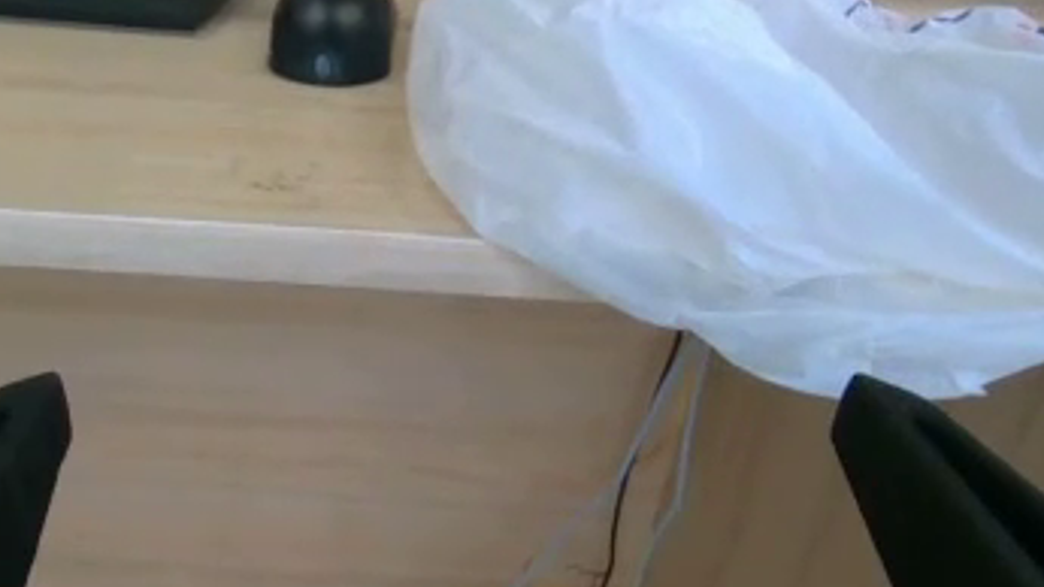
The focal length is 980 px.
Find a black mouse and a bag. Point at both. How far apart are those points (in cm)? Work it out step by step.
Black mouse: at (337, 25), depth: about 39.5 cm
Bag: at (842, 155), depth: about 22.4 cm
Difference across the image: about 16.2 cm
Depth difference = 39.5 - 22.4 = 17.1 cm
Straight-line distance = sqrt(difference across the image^2 + depth difference^2) = sqrt(16.2^2 + 17.1^2) = 23.6 cm
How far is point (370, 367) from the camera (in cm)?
83.9
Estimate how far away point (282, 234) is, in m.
0.298
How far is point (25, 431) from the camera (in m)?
0.111
